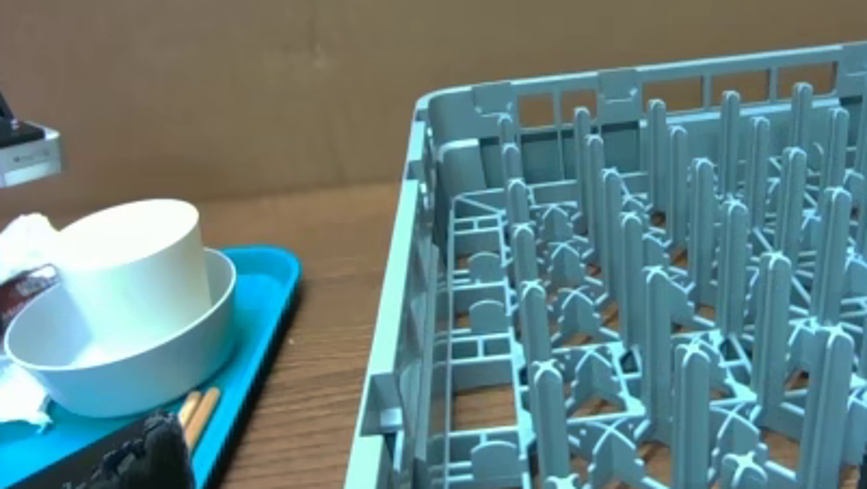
After turning this image 90 degrees to the right, is the teal tray at pixel (1, 453) in the bottom or top half?
(A) top
(B) bottom
-> A
Sorting detections by x descending, would the teal tray at pixel (1, 453) come after or before an object sitting exactly at the image centre?
(A) after
(B) before
-> A
